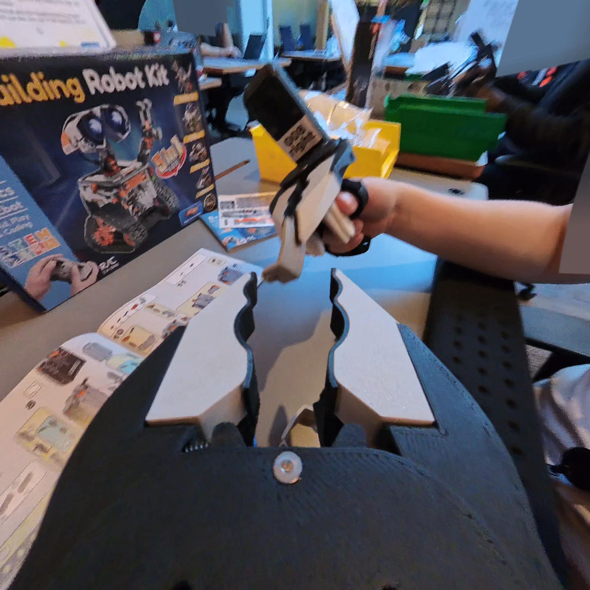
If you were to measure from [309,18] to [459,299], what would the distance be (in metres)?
7.091

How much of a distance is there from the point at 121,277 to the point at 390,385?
0.392 metres

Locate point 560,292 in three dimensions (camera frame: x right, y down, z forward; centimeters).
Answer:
(147.1, -1.4, 137.3)

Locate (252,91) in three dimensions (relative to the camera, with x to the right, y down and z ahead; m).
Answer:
(-0.038, -0.182, 0.221)

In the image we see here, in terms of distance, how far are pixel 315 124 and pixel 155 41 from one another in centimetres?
203.1

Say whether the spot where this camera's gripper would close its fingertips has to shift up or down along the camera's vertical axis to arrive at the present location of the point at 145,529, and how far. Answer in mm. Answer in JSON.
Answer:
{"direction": "down", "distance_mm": 55}

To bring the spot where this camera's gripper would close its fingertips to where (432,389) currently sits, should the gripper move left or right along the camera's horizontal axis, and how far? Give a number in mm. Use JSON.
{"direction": "right", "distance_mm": 39}

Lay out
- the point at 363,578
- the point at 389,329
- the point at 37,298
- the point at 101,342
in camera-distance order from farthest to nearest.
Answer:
1. the point at 37,298
2. the point at 101,342
3. the point at 389,329
4. the point at 363,578

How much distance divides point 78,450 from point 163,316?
26.2 cm

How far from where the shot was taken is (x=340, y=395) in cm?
7.0

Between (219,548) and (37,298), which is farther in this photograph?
(37,298)

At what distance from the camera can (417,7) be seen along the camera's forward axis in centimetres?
434.5

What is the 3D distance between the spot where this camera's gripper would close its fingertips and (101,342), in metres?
0.245

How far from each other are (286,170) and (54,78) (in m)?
0.394

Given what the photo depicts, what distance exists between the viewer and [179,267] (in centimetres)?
36.6

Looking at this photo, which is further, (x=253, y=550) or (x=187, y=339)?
(x=187, y=339)

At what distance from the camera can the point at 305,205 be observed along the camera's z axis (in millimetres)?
174

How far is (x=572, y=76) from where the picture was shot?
27.18 inches

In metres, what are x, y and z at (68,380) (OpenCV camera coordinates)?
(-0.210, 0.079, 0.229)

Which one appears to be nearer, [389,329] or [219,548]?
[219,548]

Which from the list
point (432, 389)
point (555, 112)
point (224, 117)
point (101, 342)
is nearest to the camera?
point (432, 389)

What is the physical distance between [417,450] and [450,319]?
27.7 cm

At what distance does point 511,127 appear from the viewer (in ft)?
2.546

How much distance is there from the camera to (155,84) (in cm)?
30.7

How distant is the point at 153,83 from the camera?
0.304 meters

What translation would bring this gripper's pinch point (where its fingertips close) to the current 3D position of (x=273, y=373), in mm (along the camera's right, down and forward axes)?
(-22, 96, 104)

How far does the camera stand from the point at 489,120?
0.597 m
